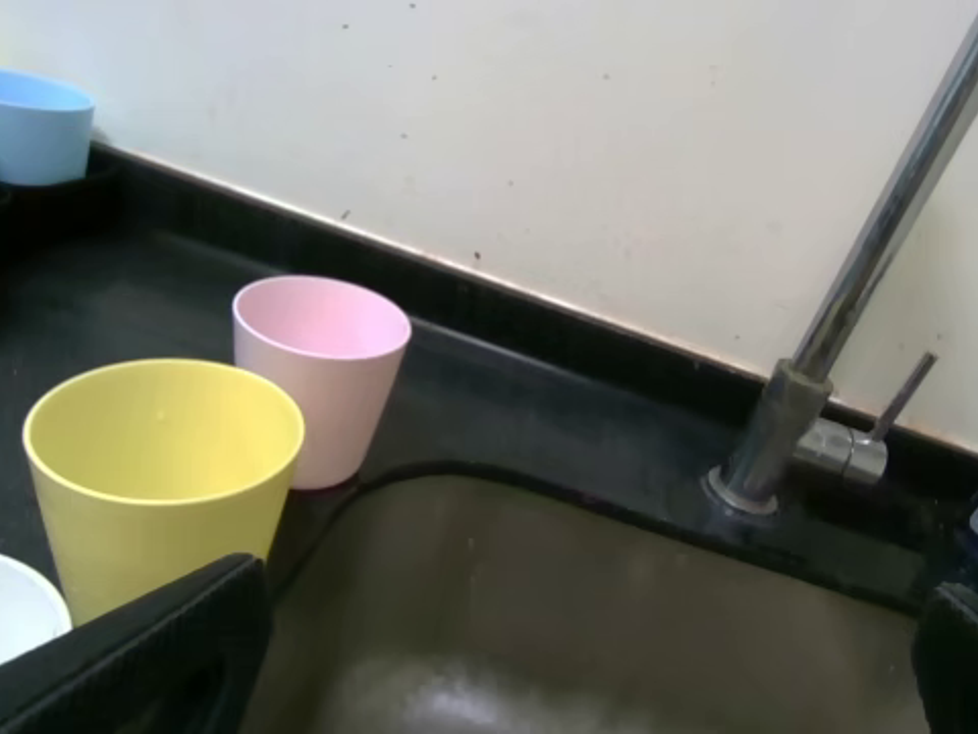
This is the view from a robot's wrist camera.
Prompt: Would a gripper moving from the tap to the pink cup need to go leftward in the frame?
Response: yes

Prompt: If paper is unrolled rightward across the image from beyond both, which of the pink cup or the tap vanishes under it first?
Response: the pink cup

